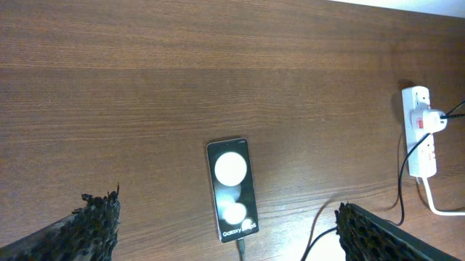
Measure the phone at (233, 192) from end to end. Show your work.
True size ≈ 16.4 cm
Edges: (226, 140), (240, 237)
Apparent size = √((240 − 226)² + (237 − 140)²) = 98 px
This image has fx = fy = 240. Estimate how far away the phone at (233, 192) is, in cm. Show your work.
Distance from the camera = focal length × true size ÷ apparent size = 240 × 16.4 ÷ 98 = 40.2 cm
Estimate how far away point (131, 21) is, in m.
0.356
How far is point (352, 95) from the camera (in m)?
0.499
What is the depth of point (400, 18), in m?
0.562
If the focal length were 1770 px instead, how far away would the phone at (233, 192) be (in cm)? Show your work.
Distance from the camera = focal length × true size ÷ apparent size = 1770 × 16.4 ÷ 98 = 296.2 cm
